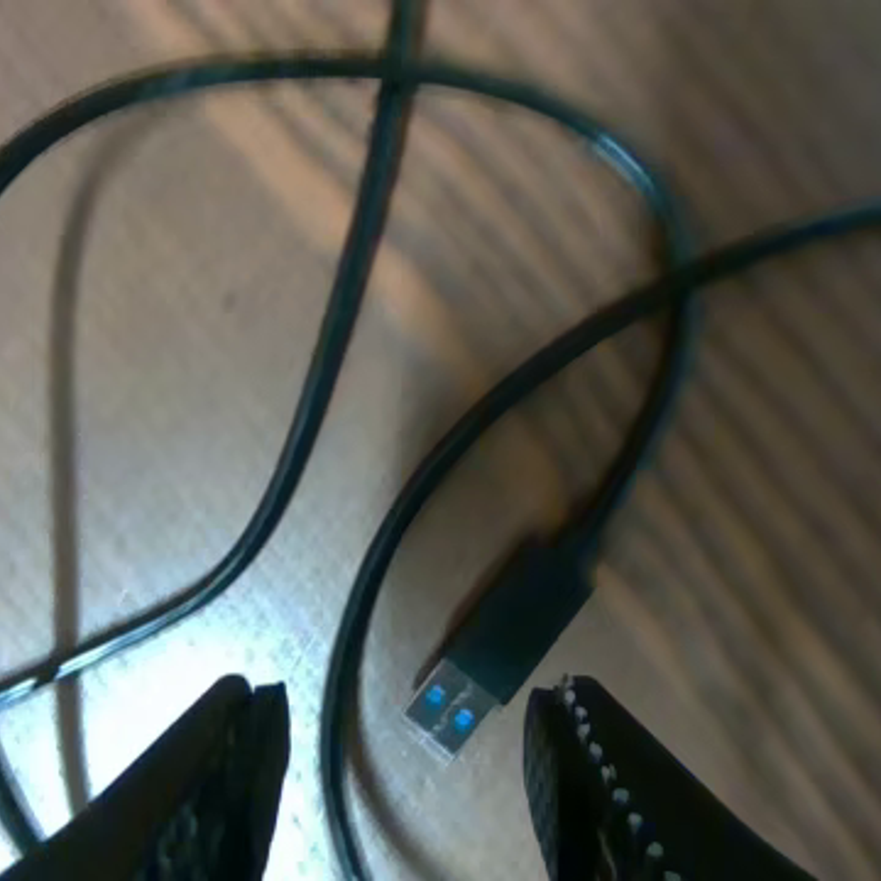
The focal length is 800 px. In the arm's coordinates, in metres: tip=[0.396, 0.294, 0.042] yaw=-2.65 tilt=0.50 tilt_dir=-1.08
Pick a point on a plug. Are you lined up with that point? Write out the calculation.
Plug: at (529, 603)
Spot straight below the gripper: (401, 636)
Error right in the picture ≈ 0.023 m
Error up in the picture ≈ 0.007 m
Picture right, in the arm's axes = (cos(yaw), sin(yaw)) = (cos(-2.65), sin(-2.65)) = (-0.882, -0.472)
Picture up, in the arm's axes = (-sin(yaw), cos(yaw)) = (0.472, -0.882)
Move = error right * picture right + error up * picture up = 0.023 * (-0.882, -0.472) + 0.007 * (0.472, -0.882) = (-0.017, -0.017) m
Target = tip + move = (0.396, 0.294) + (-0.017, -0.017) = (0.379, 0.277) m
Distance to move = sqrt((-0.017)^2 + (-0.017)^2) = 0.024 m
Lined up (within 0.02 m)? 0.024 >= 0.02, so no
